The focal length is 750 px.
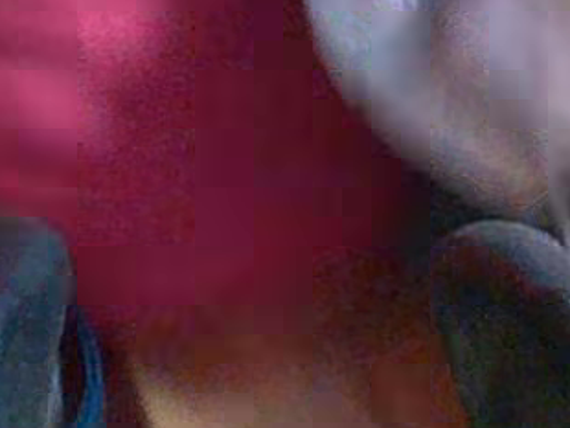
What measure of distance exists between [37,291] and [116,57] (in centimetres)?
29.8

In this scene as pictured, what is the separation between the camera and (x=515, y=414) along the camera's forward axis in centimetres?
8.5

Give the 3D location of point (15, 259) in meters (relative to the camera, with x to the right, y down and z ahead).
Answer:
(-0.031, 0.005, 0.082)

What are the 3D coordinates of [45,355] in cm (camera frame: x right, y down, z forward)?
(-2.8, 1.6, 8.2)

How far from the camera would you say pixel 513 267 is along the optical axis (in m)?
0.089

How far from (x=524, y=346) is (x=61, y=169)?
38.1cm

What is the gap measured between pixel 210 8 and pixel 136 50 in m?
0.042

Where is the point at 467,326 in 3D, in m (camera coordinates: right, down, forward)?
(0.023, 0.014, 0.097)

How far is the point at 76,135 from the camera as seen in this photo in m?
0.402

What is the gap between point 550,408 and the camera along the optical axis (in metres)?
0.077

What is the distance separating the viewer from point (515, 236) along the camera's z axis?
0.095m

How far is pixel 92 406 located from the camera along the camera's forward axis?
445 mm

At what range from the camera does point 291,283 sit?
2.435ft

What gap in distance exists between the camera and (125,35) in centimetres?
35.0

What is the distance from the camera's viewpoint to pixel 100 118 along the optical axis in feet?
1.300
